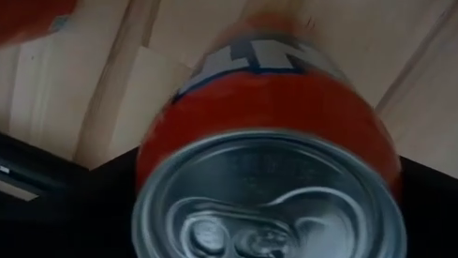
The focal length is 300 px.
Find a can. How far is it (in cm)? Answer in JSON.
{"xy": [267, 166], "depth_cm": 6.7}
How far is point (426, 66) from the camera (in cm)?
16.5
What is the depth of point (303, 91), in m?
0.070
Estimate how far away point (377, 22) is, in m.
0.159
